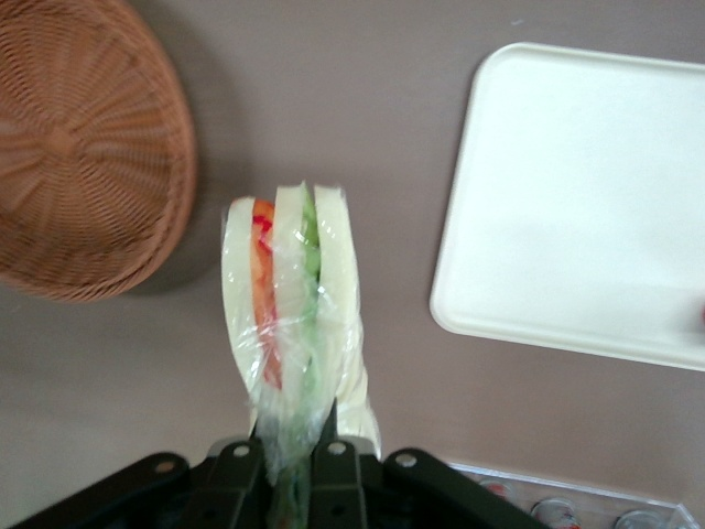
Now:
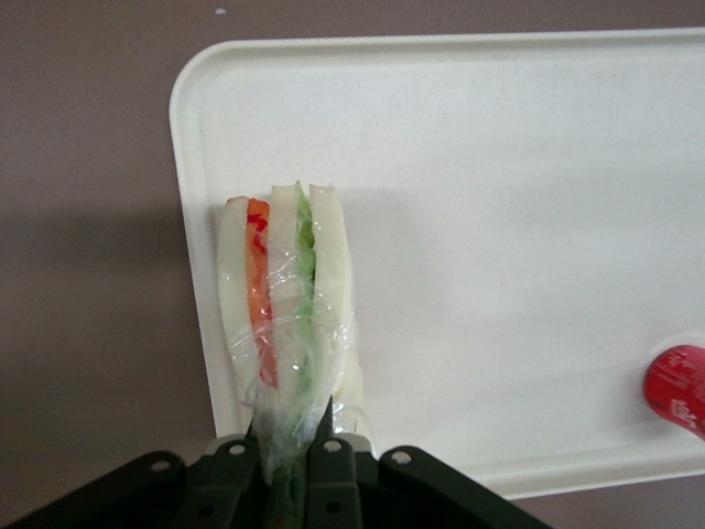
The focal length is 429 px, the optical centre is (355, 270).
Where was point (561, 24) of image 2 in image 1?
out of view
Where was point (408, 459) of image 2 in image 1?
on the gripper
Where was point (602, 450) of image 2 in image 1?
[662, 345]
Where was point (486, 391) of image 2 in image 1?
[598, 286]
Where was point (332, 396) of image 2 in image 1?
moved
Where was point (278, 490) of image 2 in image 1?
on the gripper
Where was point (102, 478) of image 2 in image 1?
on the gripper
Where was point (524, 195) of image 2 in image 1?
[663, 168]
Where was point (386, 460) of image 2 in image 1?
on the gripper
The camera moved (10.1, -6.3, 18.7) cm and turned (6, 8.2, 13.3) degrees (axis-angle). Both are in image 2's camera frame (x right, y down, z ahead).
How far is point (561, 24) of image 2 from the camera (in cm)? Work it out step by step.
In image 1: out of view, so can't triangulate
Depth ≈ 22.4 cm
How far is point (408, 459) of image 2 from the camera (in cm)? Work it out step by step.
In image 1: it moves with the camera, so can't triangulate
Depth ≈ 10.9 cm
